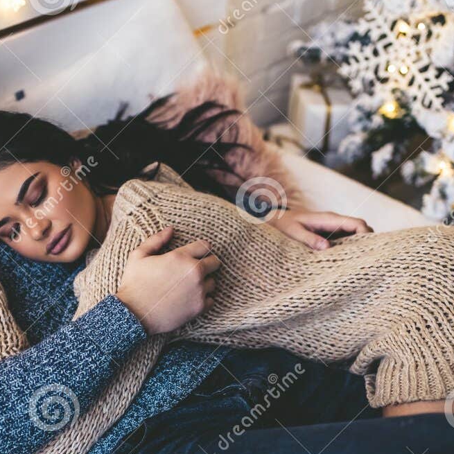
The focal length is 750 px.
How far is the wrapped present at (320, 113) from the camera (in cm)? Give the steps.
Endpoints: (307, 74), (307, 151)
Real size ≈ 21.1 cm
Size in the image = 151 - 74 = 77 px
Depth = focal length * real size / size in the image = 750 * 21.1 / 77 = 205.5 cm
